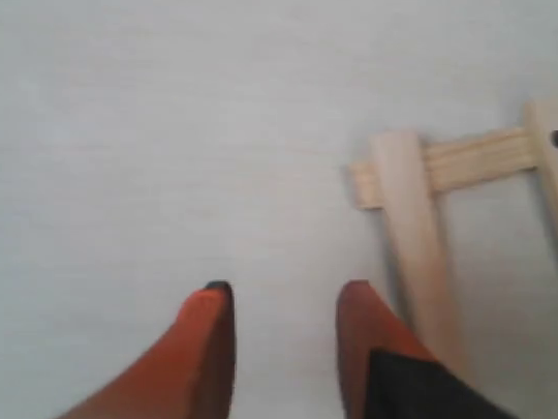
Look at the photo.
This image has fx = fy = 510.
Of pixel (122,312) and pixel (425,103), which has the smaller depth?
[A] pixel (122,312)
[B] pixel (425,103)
[A] pixel (122,312)

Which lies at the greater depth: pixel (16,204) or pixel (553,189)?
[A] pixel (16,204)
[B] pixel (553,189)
[B] pixel (553,189)

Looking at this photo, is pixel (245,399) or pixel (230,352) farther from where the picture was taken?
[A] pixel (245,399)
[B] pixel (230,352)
[A] pixel (245,399)

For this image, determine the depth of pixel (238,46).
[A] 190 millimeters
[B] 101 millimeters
[A] 190 millimeters

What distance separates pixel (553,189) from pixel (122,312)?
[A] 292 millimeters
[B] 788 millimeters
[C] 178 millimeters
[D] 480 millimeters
[C] 178 millimeters

